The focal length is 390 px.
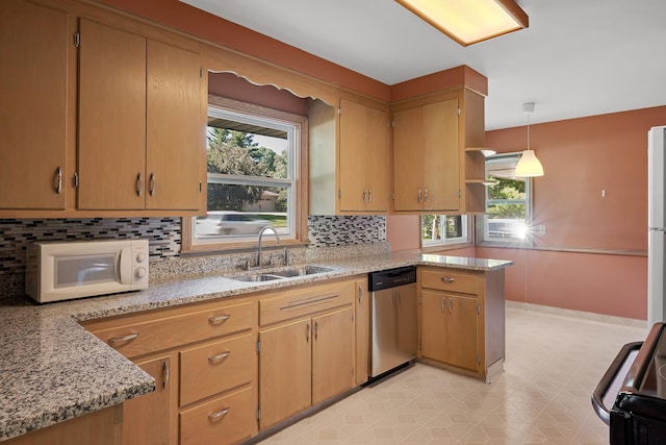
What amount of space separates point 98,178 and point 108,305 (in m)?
0.66

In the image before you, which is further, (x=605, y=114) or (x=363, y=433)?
(x=605, y=114)

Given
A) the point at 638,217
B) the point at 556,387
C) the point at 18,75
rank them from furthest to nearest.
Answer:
the point at 638,217, the point at 556,387, the point at 18,75

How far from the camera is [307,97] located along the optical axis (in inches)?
127

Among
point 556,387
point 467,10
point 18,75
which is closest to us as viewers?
point 18,75

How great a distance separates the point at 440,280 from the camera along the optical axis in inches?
130

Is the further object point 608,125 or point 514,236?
point 514,236

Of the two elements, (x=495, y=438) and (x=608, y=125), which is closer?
(x=495, y=438)

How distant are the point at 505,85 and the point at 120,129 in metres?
3.36

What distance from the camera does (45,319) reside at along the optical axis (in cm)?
157

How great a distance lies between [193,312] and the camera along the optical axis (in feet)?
6.45

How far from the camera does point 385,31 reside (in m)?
2.67

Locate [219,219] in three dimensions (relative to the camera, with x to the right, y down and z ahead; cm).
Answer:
(-86, -2, 296)

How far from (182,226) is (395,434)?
74.0 inches

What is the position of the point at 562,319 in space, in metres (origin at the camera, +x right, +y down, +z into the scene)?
(2.84, 1.20, 4.84)

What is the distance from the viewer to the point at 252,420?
221cm

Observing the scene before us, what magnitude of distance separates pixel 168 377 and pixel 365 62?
8.78 feet

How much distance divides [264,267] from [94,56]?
1.69m

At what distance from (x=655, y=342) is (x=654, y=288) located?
167cm

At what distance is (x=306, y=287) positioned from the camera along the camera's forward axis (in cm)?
254

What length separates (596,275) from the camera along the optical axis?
4.73m

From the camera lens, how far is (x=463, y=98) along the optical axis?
333 centimetres

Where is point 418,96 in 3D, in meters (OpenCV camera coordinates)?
(0.80, -1.17, 3.62)
